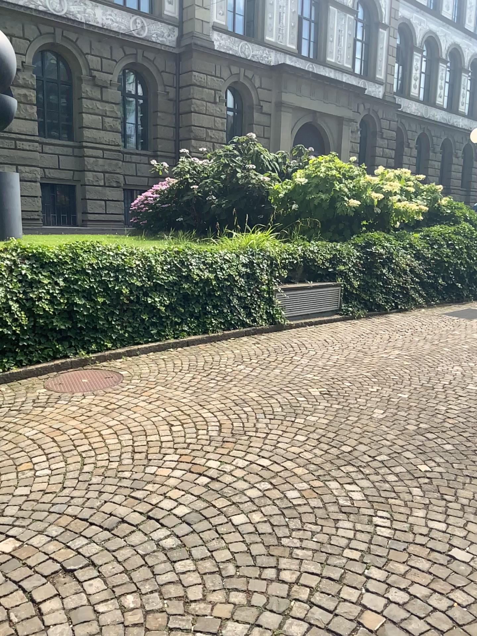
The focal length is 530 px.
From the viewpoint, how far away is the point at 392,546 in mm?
2707

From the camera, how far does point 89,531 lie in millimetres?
2793

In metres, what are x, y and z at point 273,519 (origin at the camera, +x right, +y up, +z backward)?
(0.20, -1.15, -2.94)

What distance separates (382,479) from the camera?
3.45 m

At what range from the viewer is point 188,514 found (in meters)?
2.97

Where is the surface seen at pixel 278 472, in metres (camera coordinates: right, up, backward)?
(0.27, -1.07, -3.52)

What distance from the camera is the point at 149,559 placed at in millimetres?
2578

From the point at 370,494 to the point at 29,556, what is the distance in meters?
1.94

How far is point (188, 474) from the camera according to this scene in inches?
135

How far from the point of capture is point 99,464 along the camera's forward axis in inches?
139

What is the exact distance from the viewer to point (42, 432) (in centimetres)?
411

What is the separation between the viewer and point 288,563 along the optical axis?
2.55 metres

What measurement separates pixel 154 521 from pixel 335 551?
972 mm

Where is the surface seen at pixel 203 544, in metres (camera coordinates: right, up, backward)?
(-0.17, -1.18, -2.70)
